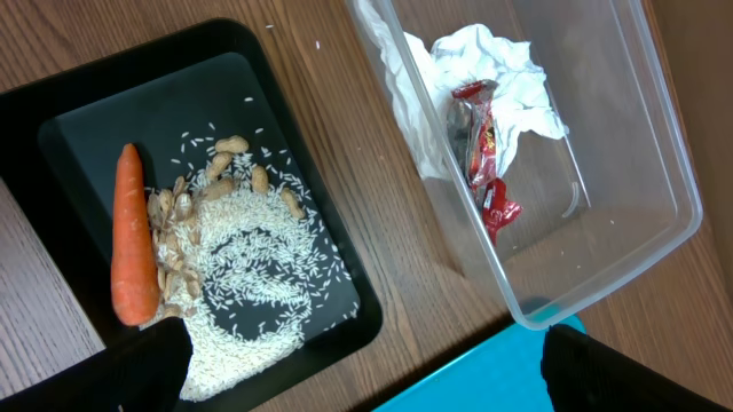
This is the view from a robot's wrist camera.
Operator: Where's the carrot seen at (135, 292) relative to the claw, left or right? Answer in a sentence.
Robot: The lateral correction needed for the carrot seen at (135, 292) is to the left.
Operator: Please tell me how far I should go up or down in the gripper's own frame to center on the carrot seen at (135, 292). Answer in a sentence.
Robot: In the tool frame, the vertical correction needed to align with the carrot seen at (135, 292) is 10.1 cm down.
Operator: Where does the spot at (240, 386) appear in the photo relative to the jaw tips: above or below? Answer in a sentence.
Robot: In the photo, the spot at (240, 386) is below the jaw tips.
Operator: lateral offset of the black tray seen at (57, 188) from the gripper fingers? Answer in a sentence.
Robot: The left/right displacement of the black tray seen at (57, 188) relative to the tool tip is 23.1 cm left.
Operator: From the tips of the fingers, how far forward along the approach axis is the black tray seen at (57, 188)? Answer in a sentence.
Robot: The axial distance from the jaws to the black tray seen at (57, 188) is 18.0 cm.
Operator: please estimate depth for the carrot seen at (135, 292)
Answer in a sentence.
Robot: The picture puts the carrot seen at (135, 292) at a depth of 26.8 cm.
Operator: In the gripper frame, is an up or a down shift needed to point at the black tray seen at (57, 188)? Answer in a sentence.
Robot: In the gripper frame, pointing straight at the black tray seen at (57, 188) requires the gripper to move down.
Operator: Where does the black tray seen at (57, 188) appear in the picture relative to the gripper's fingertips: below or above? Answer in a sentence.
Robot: The black tray seen at (57, 188) appears above the gripper's fingertips in the picture.
